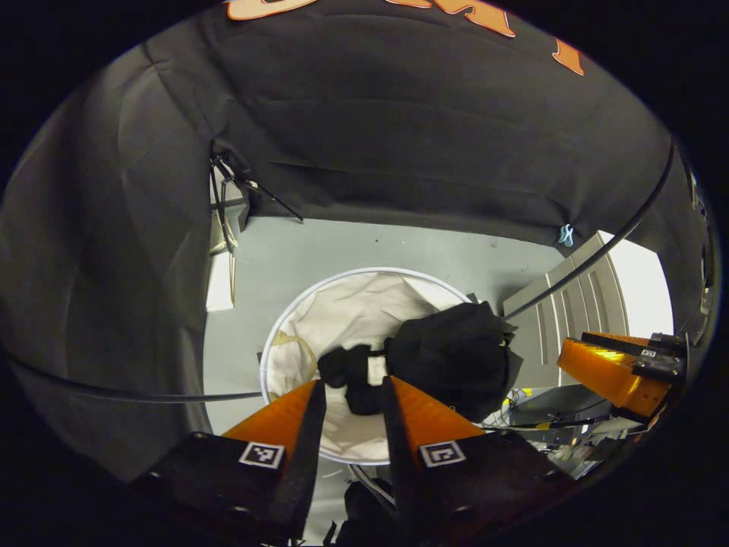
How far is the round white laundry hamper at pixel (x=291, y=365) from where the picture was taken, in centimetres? Maybe 35 cm.
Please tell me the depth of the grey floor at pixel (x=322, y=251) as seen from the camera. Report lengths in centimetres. Somewhere near 101 cm.
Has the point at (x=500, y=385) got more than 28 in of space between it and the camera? no
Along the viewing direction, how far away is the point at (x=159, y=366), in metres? Around 0.51 m.
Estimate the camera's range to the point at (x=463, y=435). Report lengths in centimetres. Maybe 8 cm.
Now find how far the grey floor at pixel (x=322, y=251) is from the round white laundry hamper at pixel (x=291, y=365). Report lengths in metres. Looks like 0.72 m.
